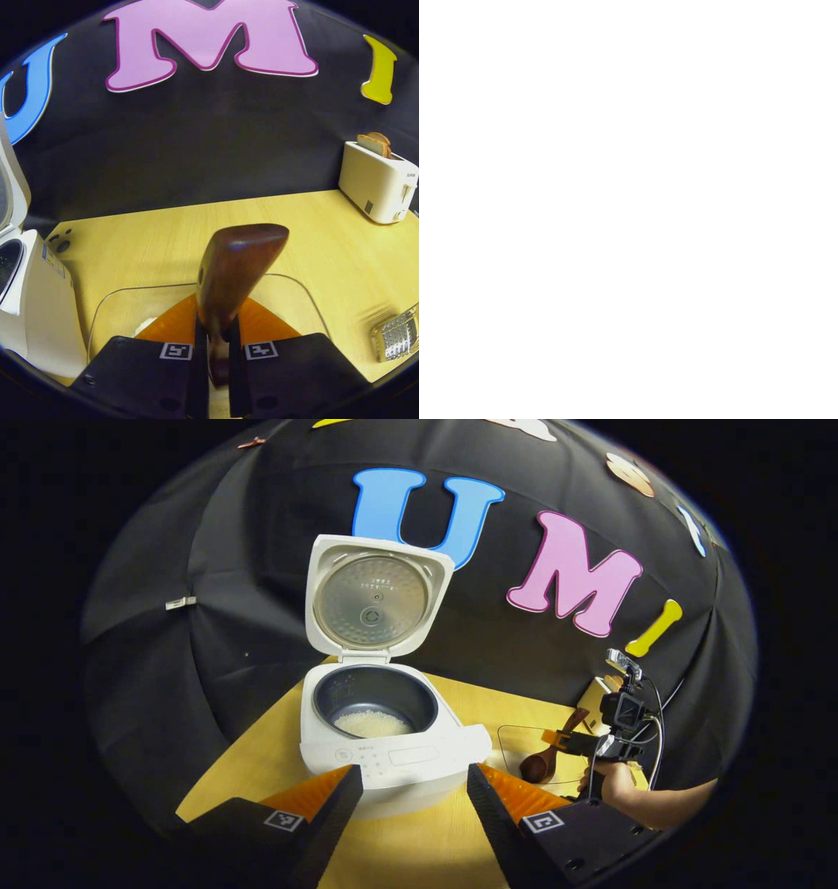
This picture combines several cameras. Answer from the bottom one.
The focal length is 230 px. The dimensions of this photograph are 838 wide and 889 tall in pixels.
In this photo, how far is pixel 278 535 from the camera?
0.458 m

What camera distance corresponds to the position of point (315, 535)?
0.464 metres

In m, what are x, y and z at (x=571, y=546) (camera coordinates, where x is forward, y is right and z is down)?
(0.392, 0.358, -0.298)

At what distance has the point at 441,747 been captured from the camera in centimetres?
23.1

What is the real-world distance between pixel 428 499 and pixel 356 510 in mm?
168

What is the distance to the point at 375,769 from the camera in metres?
0.188

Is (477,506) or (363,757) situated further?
(477,506)

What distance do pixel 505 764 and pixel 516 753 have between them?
0.058m

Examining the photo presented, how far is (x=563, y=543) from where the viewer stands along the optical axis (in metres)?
0.394

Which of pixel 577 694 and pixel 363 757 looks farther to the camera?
pixel 577 694

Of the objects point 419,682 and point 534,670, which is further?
point 534,670

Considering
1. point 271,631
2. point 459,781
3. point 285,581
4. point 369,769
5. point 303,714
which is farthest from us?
point 271,631

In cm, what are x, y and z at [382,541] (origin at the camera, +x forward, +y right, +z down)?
(32.1, -5.7, -20.4)

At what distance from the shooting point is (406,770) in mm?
194

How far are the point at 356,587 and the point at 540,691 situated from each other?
2.267 feet

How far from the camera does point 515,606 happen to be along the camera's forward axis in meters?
0.533

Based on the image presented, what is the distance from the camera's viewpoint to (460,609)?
0.563 meters

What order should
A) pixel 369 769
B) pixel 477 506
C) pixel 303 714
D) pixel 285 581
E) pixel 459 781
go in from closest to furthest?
pixel 369 769
pixel 459 781
pixel 303 714
pixel 477 506
pixel 285 581

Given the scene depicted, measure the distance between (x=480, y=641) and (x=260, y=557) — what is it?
2.296 feet

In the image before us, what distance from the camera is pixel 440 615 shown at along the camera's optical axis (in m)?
0.584

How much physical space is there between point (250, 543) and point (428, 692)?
26.79 inches

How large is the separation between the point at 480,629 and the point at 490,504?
1.221 ft

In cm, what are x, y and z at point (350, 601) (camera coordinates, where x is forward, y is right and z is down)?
(37.5, -11.7, -10.3)
